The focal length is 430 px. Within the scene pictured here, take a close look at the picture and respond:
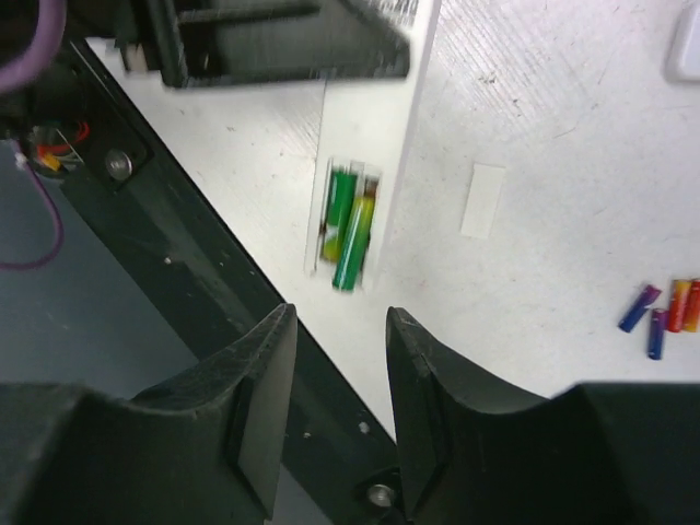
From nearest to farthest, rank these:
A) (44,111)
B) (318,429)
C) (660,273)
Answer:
(660,273) < (44,111) < (318,429)

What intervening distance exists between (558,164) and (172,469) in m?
0.355

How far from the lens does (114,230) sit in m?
0.462

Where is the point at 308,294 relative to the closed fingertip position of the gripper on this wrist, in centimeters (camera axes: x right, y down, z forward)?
(-3.5, 1.5, 27.9)

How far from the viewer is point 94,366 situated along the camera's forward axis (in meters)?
0.534

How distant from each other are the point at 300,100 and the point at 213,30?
22.4 centimetres

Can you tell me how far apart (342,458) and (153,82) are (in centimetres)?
43.5

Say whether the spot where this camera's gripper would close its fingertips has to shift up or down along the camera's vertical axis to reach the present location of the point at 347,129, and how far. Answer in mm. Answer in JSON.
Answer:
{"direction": "up", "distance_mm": 71}

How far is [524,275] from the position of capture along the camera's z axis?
1.210 feet

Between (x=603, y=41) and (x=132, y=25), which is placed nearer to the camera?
(x=132, y=25)

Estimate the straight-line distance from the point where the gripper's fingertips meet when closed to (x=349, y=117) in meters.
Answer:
0.077

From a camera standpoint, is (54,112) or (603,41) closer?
(603,41)

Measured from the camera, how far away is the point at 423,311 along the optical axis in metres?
0.402

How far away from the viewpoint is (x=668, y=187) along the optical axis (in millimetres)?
322

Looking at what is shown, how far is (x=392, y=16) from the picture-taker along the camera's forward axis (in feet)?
0.480

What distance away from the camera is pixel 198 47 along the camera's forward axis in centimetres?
15.4

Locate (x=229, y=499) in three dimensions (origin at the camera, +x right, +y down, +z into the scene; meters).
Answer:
(-0.019, 0.039, 0.069)

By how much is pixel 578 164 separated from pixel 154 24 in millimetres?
308

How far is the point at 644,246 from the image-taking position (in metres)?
0.338

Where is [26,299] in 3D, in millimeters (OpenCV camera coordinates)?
(-399, 47, 529)

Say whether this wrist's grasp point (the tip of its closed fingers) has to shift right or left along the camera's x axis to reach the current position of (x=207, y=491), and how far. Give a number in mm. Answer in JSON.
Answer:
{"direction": "left", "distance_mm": 18}

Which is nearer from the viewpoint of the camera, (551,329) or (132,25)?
(132,25)

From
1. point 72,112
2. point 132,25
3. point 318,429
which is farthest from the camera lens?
point 318,429

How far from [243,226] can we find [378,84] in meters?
0.291

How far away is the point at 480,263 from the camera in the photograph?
0.375 metres

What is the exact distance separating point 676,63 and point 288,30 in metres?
0.280

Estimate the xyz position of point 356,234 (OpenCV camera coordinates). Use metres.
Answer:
(0.004, -0.011, 0.188)
